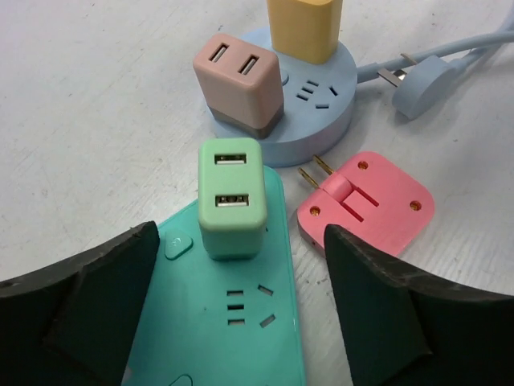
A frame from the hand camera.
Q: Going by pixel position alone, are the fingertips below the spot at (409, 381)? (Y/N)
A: N.
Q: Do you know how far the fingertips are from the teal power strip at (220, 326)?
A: Approx. 43 mm.
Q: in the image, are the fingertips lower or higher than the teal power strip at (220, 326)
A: Higher.
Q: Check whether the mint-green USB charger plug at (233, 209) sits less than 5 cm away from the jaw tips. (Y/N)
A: Y.
